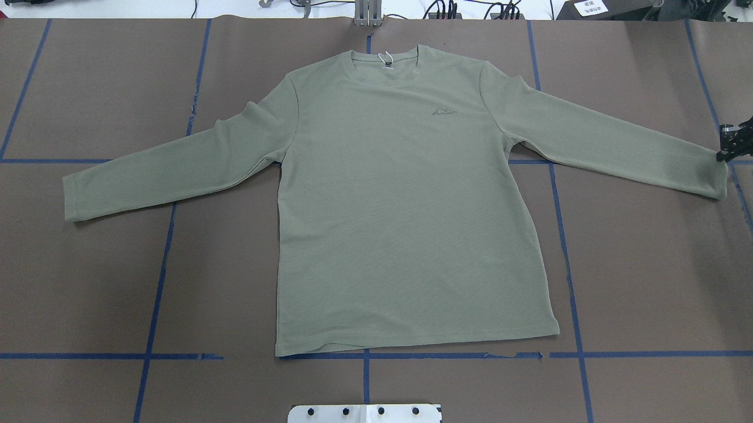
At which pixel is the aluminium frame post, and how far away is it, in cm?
(367, 13), 98.7 cm
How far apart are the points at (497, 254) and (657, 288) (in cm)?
32.1
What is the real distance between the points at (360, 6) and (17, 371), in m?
1.003
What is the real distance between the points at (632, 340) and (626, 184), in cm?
32.9
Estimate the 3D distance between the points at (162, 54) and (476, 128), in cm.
76.9
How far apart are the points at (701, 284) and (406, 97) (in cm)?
72.1
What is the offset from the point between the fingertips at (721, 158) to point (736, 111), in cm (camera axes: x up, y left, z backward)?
11.5, -7.2, -4.5
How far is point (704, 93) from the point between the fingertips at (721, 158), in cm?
17.9
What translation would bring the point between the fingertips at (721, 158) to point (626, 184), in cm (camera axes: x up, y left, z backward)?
-5.8, 22.0, 1.6
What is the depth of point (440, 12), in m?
1.135
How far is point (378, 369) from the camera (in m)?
0.751
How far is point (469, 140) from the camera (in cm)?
92.1
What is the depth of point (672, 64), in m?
1.000
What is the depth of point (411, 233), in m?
0.845
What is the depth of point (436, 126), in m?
0.931
